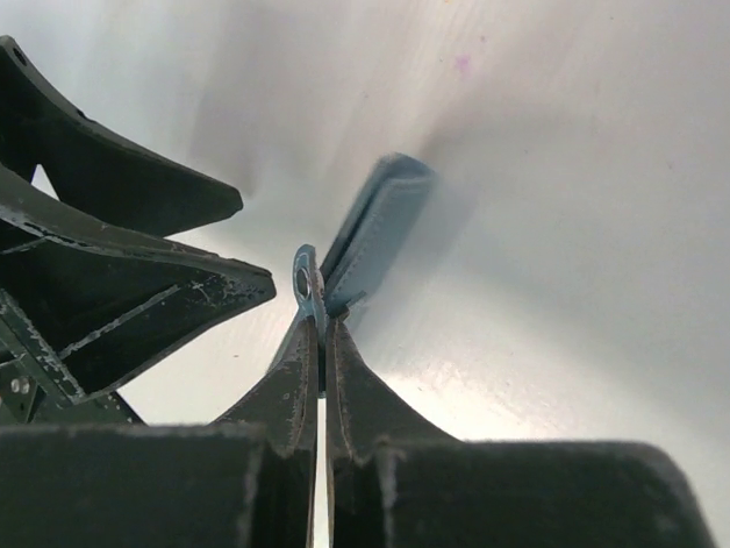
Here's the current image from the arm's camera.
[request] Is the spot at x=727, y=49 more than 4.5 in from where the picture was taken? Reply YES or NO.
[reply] YES
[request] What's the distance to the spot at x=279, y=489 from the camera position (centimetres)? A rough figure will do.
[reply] 4 cm
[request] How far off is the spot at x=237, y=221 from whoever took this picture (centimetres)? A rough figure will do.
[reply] 26 cm
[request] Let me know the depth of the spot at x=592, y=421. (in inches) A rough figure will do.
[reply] 7 in
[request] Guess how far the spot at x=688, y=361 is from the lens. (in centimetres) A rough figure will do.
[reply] 17 cm
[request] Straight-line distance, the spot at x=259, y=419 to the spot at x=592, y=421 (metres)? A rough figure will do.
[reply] 0.15 m
